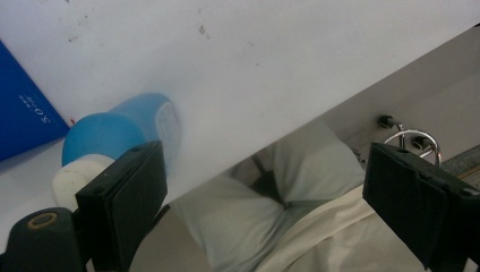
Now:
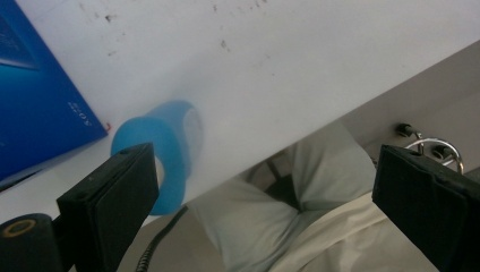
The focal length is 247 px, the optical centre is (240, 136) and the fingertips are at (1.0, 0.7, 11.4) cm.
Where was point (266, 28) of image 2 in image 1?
[250, 13]
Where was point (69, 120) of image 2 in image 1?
[21, 117]
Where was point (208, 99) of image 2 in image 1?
[186, 91]
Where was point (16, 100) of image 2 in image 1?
out of view
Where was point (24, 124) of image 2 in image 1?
out of view
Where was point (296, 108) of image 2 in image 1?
[281, 102]
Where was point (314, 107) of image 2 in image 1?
[300, 100]
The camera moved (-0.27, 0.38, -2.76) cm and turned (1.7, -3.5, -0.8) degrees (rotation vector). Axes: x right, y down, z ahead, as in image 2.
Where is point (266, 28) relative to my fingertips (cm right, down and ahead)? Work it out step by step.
Same point in image 1: (250, 13)
Lens distortion: small
With the camera's turn undone = (250, 13) rotated by (-1.7, 3.5, 0.8) degrees = (267, 22)
Disparity in y = 22 - 28 = -6 px, too small to triangulate
Depth by eye ≈ 31.7 cm
Right of the camera = (x - centre x) × depth / focal length = (266 - 240) × 31.7 / 247 = 3.3 cm
Down from the camera = (y - centre y) × depth / focal length = (28 - 136) × 31.7 / 247 = -13.9 cm
Offset = (right, down, depth) - fingertips = (3.3, -13.9, 31.7) - (1.0, 0.7, 11.4) = (2.3, -14.6, 20.3) cm
Between the fingers? no
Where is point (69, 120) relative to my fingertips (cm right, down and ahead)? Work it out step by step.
Same point in image 1: (21, 117)
Lens distortion: small
With the camera's turn undone = (21, 117) rotated by (-1.7, 3.5, 0.8) degrees = (47, 122)
Disparity in x = 47 - 69 = -22 px
Pixels from centre = 47 - 240 = -193 px
Depth = (focal length × move right - pixels from centre × move ahead) / disparity = (247 × (-0.27) - (-193) × (-2.76)) / (-22) = (-66.69 - 532.68) / (-22) = -599.37 / (-22) = 27.2 cm
Right of the camera ≈ -19.0 cm
Down from the camera ≈ -1.7 cm
Offset = (right, down, depth) - fingertips = (-19.0, -1.7, 27.2) - (1.0, 0.7, 11.4) = (-20.0, -2.4, 15.8) cm
Between the fingers? no
